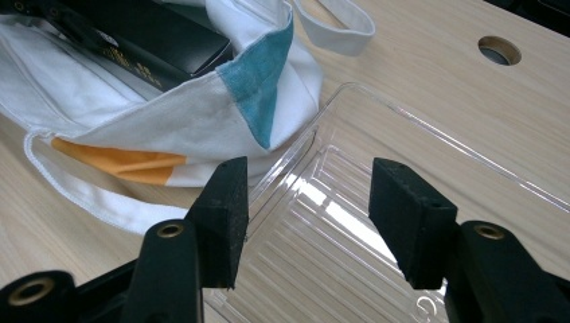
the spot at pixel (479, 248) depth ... 6.3 centimetres
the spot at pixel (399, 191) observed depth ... 8.2 centimetres
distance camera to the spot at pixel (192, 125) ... 17.5 centimetres
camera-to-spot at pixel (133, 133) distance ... 17.5 centimetres
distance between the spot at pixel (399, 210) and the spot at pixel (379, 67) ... 26.8 centimetres
